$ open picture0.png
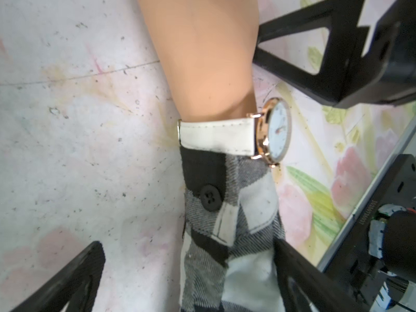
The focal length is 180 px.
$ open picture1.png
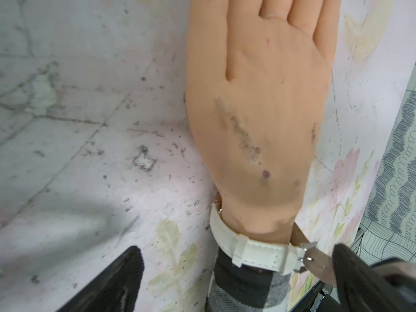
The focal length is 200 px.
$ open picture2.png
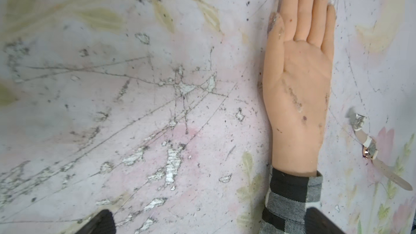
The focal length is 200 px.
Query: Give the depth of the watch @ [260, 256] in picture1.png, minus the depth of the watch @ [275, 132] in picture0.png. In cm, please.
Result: 3 centimetres.
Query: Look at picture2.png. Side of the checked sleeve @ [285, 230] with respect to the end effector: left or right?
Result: Right.
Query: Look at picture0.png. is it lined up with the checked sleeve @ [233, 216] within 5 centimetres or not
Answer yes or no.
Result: Yes.
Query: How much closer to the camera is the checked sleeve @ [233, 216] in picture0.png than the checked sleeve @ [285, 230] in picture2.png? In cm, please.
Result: 11 centimetres.
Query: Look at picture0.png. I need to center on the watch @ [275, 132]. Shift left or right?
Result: Right.
